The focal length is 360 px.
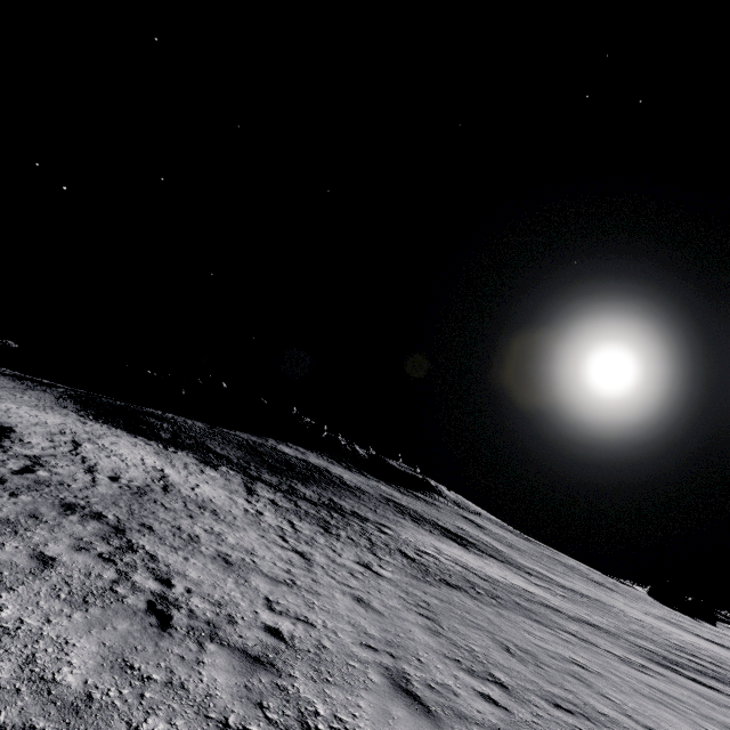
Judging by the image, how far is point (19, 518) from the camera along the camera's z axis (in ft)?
25.2

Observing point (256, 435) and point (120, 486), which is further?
point (256, 435)

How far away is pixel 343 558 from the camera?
14.9 meters

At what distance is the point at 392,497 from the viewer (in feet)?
151

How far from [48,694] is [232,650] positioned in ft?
7.79

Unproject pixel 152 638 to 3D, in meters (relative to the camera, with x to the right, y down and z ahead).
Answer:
(-2.93, 3.77, 5.04)

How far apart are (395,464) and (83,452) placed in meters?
65.2

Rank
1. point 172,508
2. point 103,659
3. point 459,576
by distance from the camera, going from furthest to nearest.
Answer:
point 459,576, point 172,508, point 103,659

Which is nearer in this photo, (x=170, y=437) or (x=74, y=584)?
(x=74, y=584)

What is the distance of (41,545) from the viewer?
6742mm

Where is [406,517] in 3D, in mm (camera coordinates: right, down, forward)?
(4178, 15279, 36625)

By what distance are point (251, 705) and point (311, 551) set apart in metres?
10.3

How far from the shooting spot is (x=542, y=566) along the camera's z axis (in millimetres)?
43250

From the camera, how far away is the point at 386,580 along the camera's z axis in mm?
13516

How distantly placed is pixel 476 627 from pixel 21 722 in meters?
11.4

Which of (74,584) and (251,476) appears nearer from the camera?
(74,584)

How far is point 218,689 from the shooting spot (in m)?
4.44

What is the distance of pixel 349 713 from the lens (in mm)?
4836

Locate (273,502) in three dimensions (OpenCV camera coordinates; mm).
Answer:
(-5562, 8326, 22109)

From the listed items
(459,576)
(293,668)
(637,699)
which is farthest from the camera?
(459,576)

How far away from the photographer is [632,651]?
1639 centimetres

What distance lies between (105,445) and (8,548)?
53.3 ft

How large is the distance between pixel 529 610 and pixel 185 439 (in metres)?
30.3
